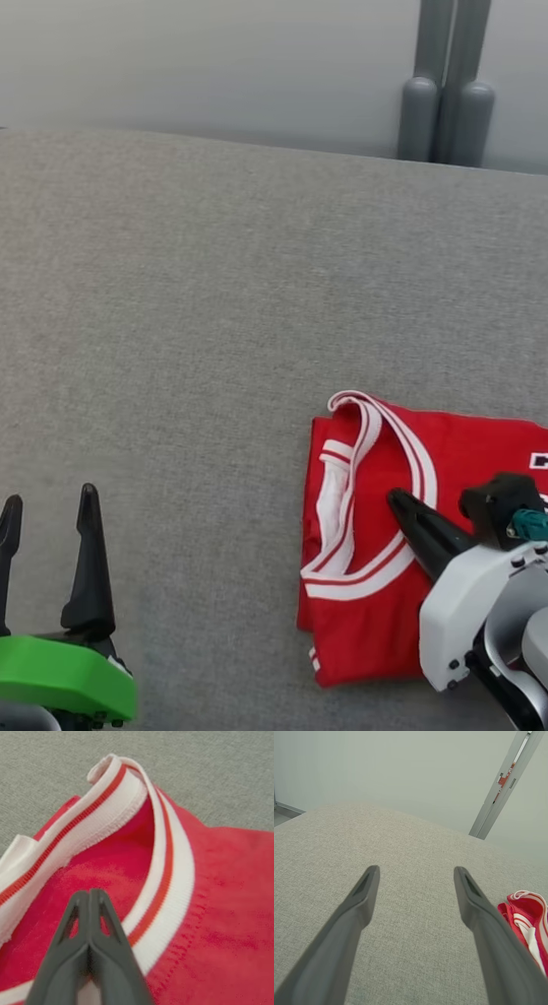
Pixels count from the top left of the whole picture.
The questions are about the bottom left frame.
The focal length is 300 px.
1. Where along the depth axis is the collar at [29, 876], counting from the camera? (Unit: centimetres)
11.2
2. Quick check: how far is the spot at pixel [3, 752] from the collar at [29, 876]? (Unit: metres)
0.166
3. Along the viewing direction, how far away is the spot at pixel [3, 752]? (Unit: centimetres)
23.0
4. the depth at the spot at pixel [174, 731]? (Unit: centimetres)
23.7
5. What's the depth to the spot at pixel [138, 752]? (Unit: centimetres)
22.0
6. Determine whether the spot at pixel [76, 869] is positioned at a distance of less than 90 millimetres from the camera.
No.
